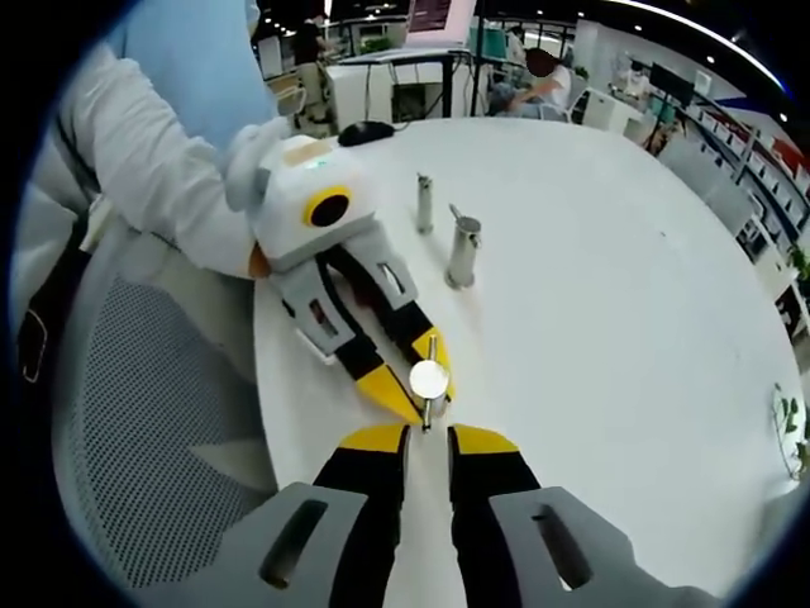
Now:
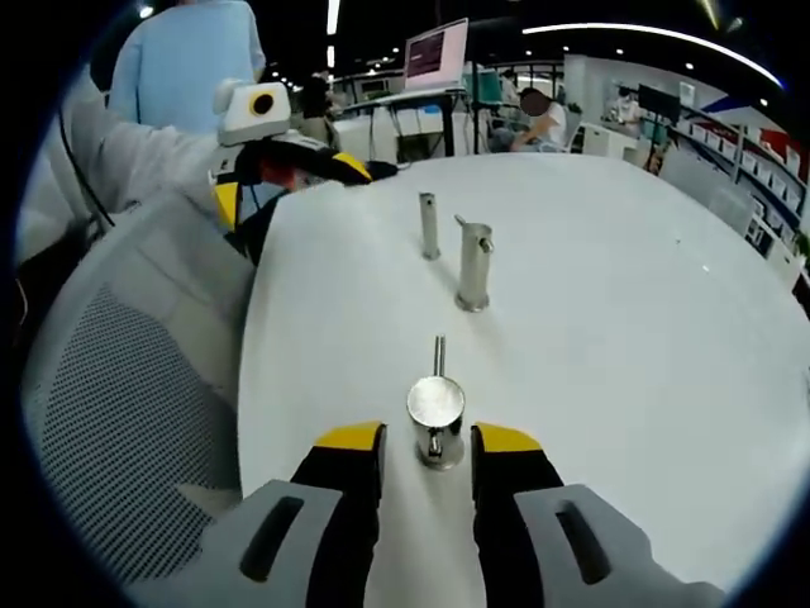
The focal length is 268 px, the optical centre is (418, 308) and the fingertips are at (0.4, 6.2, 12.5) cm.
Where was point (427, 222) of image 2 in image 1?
[423, 202]
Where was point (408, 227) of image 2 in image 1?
[404, 200]
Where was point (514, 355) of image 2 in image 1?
[493, 334]
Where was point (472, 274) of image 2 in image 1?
[461, 256]
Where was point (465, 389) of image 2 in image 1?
[450, 368]
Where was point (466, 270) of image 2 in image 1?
[456, 252]
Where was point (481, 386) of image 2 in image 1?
[464, 361]
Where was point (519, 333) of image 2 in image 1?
[498, 314]
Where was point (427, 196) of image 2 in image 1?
[425, 181]
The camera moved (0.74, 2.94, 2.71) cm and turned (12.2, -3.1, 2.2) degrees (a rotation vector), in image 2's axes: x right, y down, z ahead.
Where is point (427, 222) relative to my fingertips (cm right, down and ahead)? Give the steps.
Match in image 1: (423, 202)
Lens distortion: small
With the camera's turn undone = (423, 202) rotated by (-12.2, 3.1, -2.2) degrees = (434, 263)
Disparity in y = 263 - 222 = 41 px
Pixels from centre = 263 - 308 = -45 px
Depth = (focal length * move down - pixels from centre * move ahead) / disparity = (268 * 2.94 - (-45) * 2.71) / 41 = (787.92 - (-121.95)) / 41 = 909.87 / 41 = 22.2 cm
Right of the camera: about 0.7 cm
Down from the camera: about -7.4 cm
From the fingertips = (right, down, depth) - fingertips = (0.7, -7.4, 22.2) - (0.4, 6.2, 12.5) = (0.3, -13.6, 9.7) cm
Between the fingers? no
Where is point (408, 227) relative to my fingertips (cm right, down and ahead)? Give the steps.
Match in image 1: (404, 200)
Lens distortion: too large to triangulate
Depth by eye: about 30.9 cm
Right of the camera: about -1.2 cm
Down from the camera: about -9.7 cm
From the fingertips = (right, down, depth) - fingertips = (-1.2, -9.7, 30.9) - (0.4, 6.2, 12.5) = (-1.6, -15.9, 18.4) cm
Between the fingers? no
